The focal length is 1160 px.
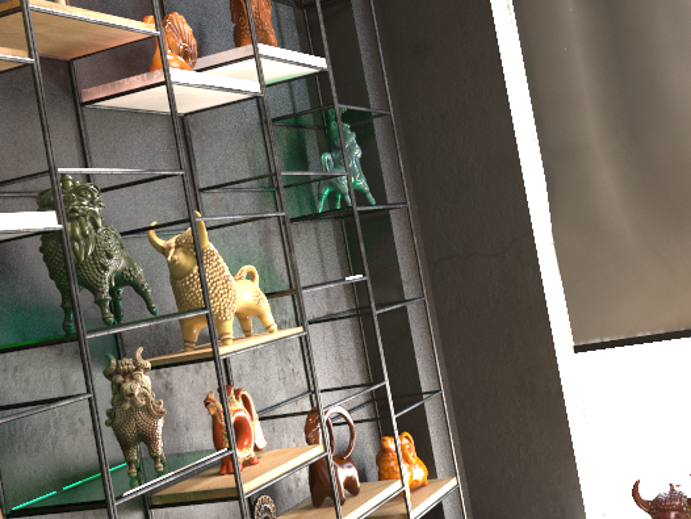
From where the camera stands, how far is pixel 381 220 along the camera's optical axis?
4.23 metres

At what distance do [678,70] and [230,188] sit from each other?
1.67m

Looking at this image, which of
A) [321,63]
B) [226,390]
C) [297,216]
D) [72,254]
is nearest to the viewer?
[72,254]

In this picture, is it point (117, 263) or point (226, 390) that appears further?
point (226, 390)

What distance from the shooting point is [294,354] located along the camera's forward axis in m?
3.75

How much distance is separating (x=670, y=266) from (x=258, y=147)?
154 centimetres

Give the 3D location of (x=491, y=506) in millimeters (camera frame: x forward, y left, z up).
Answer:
(4442, -558, -939)

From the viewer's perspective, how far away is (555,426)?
432 centimetres

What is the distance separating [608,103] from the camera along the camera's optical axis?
4.19 metres

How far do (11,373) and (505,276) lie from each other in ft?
7.44

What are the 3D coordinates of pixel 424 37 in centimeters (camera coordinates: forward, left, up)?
(442, -31, 85)

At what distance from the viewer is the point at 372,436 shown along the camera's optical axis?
4.19 m

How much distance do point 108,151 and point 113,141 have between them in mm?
43

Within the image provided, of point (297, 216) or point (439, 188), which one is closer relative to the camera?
point (297, 216)

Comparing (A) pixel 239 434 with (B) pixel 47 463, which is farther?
(A) pixel 239 434

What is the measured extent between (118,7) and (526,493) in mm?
2379

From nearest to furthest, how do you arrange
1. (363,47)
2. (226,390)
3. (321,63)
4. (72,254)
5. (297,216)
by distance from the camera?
(72,254), (226,390), (321,63), (297,216), (363,47)

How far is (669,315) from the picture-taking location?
163 inches

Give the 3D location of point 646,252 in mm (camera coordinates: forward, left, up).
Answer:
(4146, -1083, 24)

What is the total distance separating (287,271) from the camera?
3792 mm

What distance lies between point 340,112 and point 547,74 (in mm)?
858

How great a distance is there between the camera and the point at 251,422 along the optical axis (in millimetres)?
3105

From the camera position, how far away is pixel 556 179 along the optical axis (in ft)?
14.0
